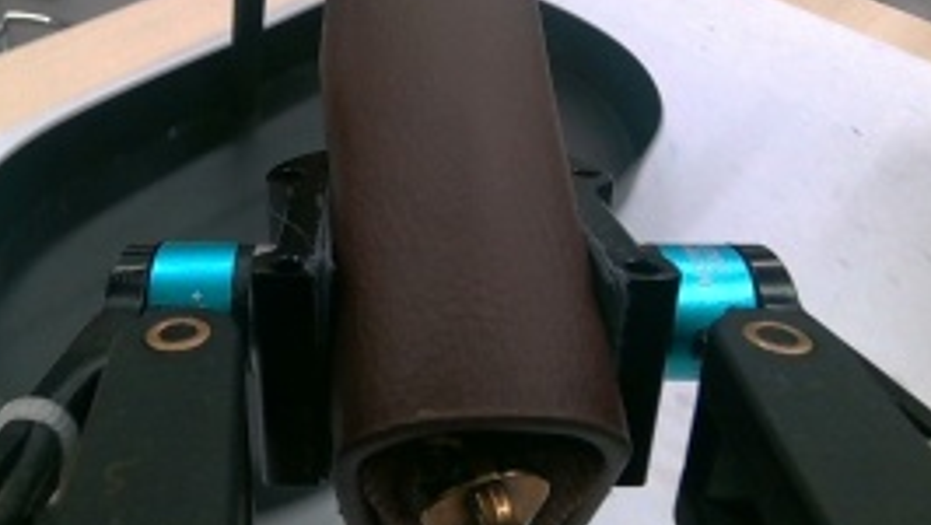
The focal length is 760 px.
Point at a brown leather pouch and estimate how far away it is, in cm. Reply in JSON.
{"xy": [481, 428], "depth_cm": 7.7}
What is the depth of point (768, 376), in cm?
6.9
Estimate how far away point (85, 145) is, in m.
0.264
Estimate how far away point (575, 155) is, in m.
0.333
